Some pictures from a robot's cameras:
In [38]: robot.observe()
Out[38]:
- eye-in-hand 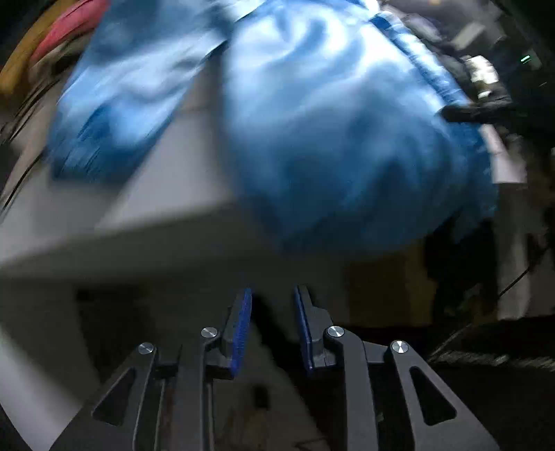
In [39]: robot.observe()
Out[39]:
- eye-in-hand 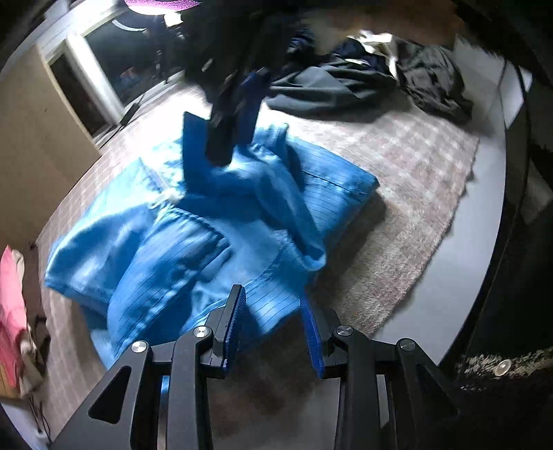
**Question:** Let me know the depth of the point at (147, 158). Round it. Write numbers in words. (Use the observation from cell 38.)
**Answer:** Twelve centimetres.

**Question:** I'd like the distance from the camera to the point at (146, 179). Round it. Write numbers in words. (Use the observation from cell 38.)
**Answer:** Twelve centimetres.

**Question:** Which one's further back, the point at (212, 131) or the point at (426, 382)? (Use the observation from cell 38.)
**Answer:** The point at (212, 131).

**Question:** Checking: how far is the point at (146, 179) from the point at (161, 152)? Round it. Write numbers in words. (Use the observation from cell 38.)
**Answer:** Two centimetres.

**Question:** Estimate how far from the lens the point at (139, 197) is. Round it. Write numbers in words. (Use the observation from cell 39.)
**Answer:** Eighteen centimetres.

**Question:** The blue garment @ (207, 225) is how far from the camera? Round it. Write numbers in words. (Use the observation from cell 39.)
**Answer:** Fifteen centimetres.

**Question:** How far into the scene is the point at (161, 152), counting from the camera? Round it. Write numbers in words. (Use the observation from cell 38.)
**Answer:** Thirteen centimetres.

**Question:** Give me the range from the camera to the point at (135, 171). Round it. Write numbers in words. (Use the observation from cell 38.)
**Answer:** Twelve centimetres.

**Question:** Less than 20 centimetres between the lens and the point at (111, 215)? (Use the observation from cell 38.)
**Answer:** Yes.

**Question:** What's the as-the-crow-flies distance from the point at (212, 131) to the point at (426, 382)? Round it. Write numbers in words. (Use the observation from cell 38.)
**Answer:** Eighteen centimetres.

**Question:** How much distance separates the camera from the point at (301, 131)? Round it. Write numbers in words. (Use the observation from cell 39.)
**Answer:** Twenty-six centimetres.

